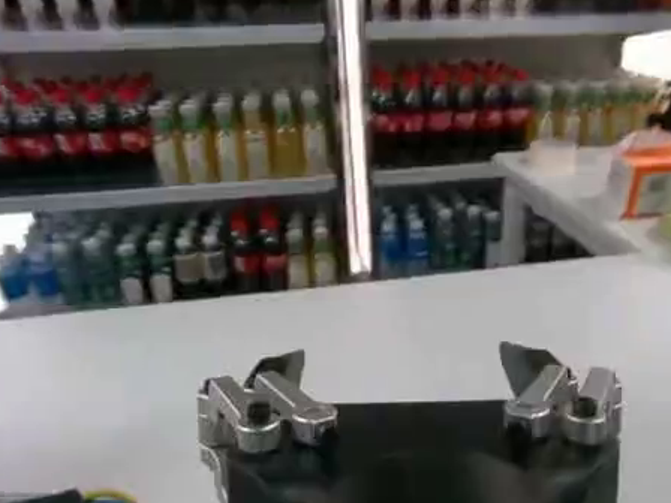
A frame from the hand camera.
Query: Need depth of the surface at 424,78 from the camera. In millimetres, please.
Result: 1276 millimetres
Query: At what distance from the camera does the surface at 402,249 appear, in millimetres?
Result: 1373 millimetres
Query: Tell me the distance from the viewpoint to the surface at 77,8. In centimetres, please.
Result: 116.6 centimetres
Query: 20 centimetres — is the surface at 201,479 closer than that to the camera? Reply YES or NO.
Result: NO
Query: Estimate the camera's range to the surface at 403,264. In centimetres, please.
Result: 137.9 centimetres
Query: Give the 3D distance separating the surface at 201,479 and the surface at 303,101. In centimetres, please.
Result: 104.2 centimetres
